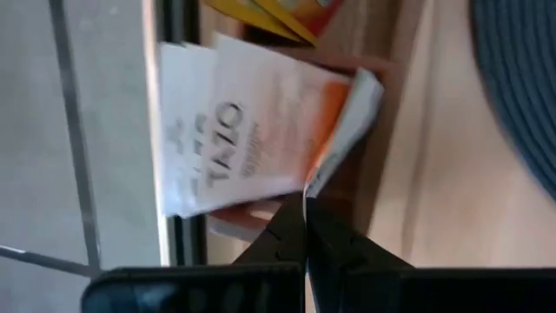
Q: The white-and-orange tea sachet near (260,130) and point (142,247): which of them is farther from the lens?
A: Point (142,247).
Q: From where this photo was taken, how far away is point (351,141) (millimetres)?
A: Approx. 134 mm.
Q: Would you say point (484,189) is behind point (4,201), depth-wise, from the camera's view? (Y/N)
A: N.
